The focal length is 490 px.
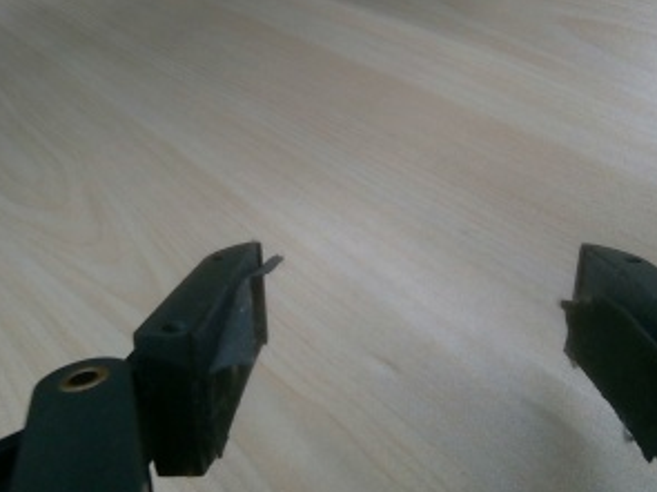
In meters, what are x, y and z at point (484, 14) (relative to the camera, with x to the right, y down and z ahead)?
(0.071, -0.105, 0.211)

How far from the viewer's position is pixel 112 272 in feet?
0.597

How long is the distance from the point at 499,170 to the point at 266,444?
11.5 cm

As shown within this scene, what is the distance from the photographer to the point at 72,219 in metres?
0.203

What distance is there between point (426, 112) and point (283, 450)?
0.131 m

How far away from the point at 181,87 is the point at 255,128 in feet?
0.178

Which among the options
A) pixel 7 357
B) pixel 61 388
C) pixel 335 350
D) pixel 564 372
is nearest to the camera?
pixel 61 388

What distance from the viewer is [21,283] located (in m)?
0.190

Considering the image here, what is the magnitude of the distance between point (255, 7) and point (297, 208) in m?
0.143

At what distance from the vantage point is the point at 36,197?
21.6 cm

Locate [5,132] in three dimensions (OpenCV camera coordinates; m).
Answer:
(-0.157, -0.056, 0.250)

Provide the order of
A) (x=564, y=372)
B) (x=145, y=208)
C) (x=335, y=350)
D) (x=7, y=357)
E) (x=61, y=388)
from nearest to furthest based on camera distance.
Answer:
(x=61, y=388), (x=564, y=372), (x=335, y=350), (x=7, y=357), (x=145, y=208)

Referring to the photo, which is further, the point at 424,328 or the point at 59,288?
the point at 59,288

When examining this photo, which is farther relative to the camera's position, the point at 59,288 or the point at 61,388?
the point at 59,288

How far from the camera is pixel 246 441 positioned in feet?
0.446

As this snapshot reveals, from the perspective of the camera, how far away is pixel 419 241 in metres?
0.156

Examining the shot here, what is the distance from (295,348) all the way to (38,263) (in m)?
0.112

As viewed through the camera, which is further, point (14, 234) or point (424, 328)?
point (14, 234)

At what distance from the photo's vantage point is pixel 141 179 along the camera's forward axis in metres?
0.206

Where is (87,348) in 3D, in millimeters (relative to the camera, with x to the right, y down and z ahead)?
(-78, 34, 166)

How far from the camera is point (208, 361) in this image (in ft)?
0.234

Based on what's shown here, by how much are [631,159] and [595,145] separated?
12mm

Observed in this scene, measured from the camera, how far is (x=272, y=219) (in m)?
0.177
